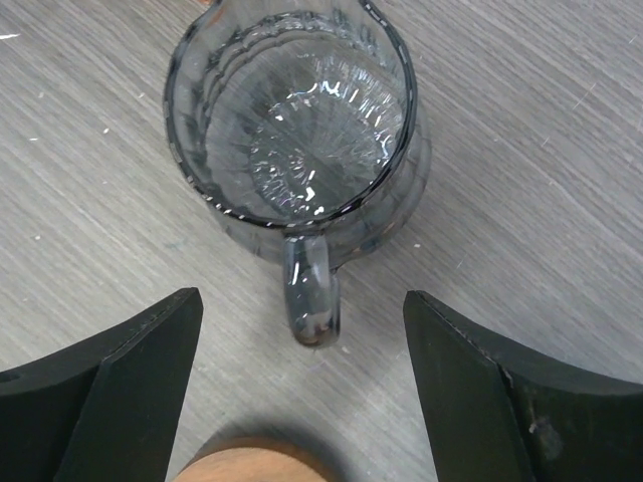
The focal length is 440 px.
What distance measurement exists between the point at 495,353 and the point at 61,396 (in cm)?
7.9

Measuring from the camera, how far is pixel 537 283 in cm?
21.6

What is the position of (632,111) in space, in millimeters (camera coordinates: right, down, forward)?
(150, -62, 213)

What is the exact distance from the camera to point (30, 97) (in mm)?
234

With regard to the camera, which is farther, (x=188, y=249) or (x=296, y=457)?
(x=188, y=249)

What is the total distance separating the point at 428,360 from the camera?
122 millimetres

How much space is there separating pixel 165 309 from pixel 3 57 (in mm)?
214

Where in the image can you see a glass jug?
(294,125)

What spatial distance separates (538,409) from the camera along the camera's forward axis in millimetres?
65

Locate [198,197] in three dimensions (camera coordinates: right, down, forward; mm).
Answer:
(-65, -23, 228)

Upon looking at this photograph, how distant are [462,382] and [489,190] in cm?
14.4

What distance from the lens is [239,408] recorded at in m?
0.227

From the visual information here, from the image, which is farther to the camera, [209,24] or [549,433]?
[209,24]

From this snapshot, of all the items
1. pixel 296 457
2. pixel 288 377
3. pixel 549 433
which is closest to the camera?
pixel 549 433

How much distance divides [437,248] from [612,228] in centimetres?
8.4

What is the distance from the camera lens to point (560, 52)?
215mm

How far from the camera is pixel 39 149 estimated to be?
0.234 m

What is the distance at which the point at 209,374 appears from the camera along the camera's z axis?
22.8cm
